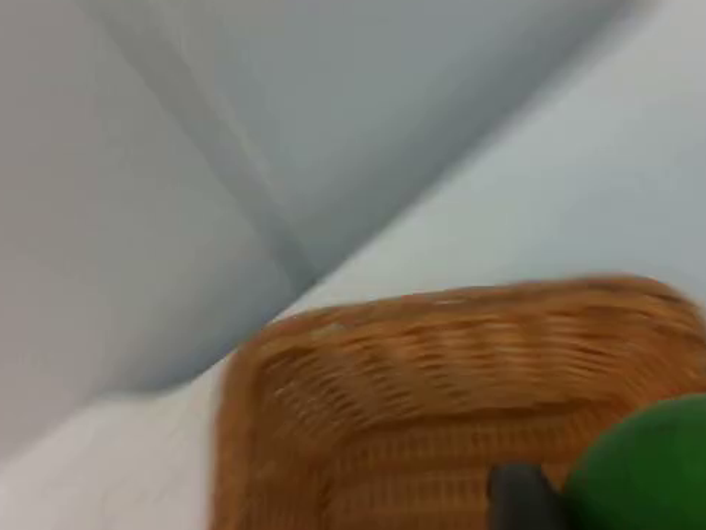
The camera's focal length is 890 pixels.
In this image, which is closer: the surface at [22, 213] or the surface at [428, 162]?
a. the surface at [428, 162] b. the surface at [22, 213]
b
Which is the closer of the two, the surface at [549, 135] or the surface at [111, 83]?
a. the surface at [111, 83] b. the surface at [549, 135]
a
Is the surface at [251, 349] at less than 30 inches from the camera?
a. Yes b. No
a
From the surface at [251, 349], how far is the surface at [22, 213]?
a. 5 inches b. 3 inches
a
